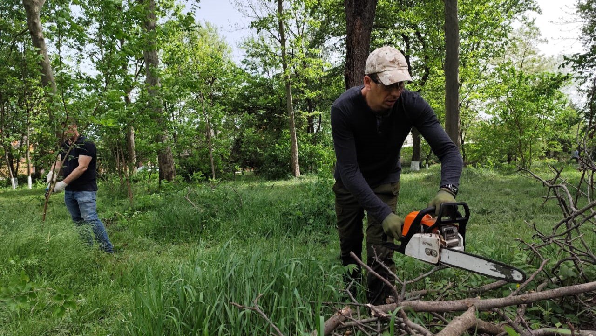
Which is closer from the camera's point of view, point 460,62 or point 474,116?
point 460,62

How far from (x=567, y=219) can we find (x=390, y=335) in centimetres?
168

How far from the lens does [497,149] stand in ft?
44.6

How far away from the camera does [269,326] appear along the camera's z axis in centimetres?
176

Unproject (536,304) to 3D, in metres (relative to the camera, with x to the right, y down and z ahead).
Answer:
(1.63, 0.93, 2.06)

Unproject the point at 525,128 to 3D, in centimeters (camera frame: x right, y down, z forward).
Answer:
(901, -156, 1193)

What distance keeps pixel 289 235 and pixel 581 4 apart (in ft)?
42.7

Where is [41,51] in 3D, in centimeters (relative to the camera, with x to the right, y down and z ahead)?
(-504, -229, 591)

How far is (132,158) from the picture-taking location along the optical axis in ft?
20.8

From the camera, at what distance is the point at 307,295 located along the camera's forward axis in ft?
6.82

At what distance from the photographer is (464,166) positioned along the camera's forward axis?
558 inches

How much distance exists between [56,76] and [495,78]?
1802 cm

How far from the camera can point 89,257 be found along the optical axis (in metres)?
3.37

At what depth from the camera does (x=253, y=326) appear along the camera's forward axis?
1.75m

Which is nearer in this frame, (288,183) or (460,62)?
(288,183)

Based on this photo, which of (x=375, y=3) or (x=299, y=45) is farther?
(x=299, y=45)

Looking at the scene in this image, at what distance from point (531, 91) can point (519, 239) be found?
11.4m

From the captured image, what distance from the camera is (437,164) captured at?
23156 mm

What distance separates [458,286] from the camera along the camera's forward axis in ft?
7.28

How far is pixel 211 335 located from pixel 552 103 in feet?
47.8

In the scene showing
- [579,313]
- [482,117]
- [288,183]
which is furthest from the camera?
[482,117]

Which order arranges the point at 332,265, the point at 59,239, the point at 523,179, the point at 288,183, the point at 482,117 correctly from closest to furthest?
the point at 332,265 < the point at 59,239 < the point at 523,179 < the point at 288,183 < the point at 482,117

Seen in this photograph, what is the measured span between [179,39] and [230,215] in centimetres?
1634
